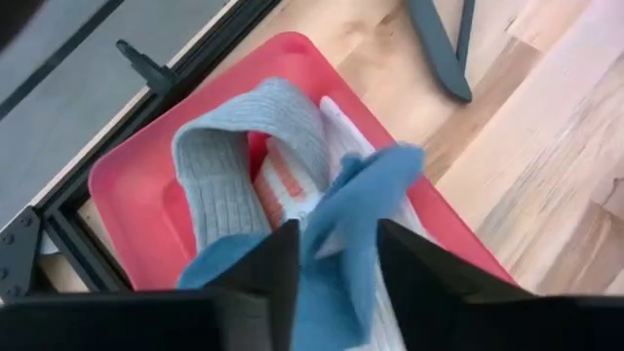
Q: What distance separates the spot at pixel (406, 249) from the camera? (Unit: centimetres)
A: 8.2 cm
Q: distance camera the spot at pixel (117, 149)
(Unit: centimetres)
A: 23.1 cm
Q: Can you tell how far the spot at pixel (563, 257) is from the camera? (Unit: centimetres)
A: 23.1 cm
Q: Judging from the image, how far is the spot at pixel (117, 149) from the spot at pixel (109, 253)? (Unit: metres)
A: 0.111 m
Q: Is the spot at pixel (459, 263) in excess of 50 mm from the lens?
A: yep
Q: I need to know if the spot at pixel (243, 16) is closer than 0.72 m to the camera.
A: yep
